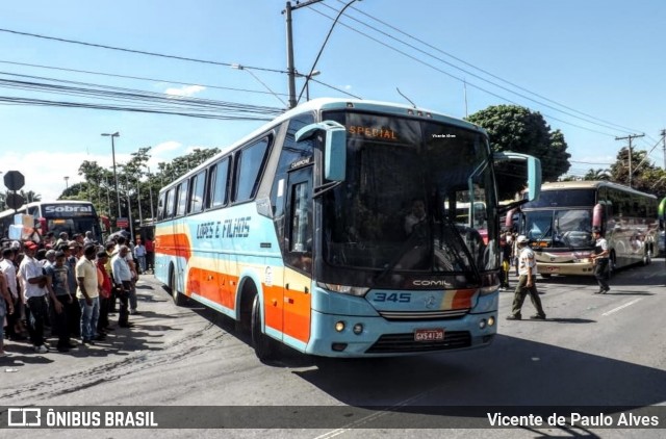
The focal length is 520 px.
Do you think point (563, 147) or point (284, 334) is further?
point (563, 147)

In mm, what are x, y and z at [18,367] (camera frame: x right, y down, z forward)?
(-4646, 2188, 7711)

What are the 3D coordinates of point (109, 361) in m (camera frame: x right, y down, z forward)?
(-3.43, 2.18, 8.02)

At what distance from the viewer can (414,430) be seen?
475 centimetres

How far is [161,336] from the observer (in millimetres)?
10000

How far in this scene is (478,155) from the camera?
21.1 ft

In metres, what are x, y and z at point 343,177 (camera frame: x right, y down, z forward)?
(0.10, -0.40, 5.00)

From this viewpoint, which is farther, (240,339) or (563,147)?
(563,147)

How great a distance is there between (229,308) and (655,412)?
19.6 ft

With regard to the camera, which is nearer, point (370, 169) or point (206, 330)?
point (370, 169)

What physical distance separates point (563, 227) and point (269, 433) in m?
15.0

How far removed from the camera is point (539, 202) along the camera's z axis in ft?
59.0

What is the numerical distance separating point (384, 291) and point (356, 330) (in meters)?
0.50

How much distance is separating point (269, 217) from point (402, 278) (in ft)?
7.16

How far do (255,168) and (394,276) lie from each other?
3185mm

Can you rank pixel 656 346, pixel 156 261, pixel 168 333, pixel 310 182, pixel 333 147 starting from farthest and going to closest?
1. pixel 156 261
2. pixel 168 333
3. pixel 656 346
4. pixel 310 182
5. pixel 333 147

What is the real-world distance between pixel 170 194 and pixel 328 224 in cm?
1063

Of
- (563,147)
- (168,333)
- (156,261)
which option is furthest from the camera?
(563,147)

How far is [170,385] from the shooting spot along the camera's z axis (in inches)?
258

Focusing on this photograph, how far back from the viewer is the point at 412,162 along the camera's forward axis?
5871 mm

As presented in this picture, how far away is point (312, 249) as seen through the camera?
5.61 metres

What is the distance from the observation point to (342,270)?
5.43 m

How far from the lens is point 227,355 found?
812 centimetres
